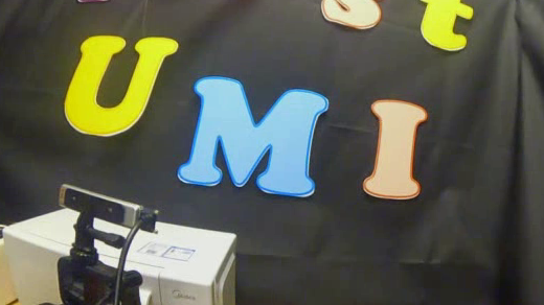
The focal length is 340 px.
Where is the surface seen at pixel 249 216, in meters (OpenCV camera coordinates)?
(-0.060, 0.173, 0.814)

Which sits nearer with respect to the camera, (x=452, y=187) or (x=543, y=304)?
(x=543, y=304)

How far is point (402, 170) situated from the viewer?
83.3 centimetres

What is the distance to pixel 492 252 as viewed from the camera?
0.773 meters

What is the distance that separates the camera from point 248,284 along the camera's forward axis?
78.9cm

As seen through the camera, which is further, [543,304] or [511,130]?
[511,130]

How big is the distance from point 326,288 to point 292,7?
86.5 cm

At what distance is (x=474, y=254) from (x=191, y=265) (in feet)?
2.507

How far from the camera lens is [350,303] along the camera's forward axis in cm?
78.1

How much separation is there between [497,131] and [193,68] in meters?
0.885

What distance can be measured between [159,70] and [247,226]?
0.512m

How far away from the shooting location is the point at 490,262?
2.523 ft

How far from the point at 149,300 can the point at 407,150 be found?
730mm

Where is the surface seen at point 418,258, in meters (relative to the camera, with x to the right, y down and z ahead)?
(0.382, 0.327, 0.796)

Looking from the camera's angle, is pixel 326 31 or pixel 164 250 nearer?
pixel 164 250

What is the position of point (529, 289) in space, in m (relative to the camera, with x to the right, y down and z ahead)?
(0.637, 0.411, 0.606)

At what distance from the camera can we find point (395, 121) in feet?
2.786

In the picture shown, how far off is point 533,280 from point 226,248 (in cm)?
76.4

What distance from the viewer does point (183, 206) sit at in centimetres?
81.6

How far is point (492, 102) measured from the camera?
0.843m

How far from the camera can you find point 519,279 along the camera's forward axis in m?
0.657
